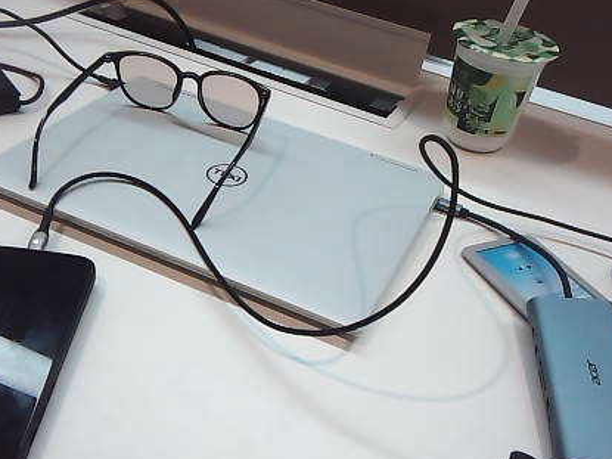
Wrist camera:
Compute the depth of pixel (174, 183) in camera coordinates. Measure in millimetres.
497 mm from the camera.
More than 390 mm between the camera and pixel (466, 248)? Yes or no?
Yes.
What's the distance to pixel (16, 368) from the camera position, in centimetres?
It's roughly 34.2 cm from the lens.
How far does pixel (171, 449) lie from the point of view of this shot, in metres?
I'd estimate 0.328 m.
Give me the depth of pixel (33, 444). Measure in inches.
I'd estimate 12.6 in.
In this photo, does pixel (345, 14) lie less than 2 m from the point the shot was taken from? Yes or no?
Yes.
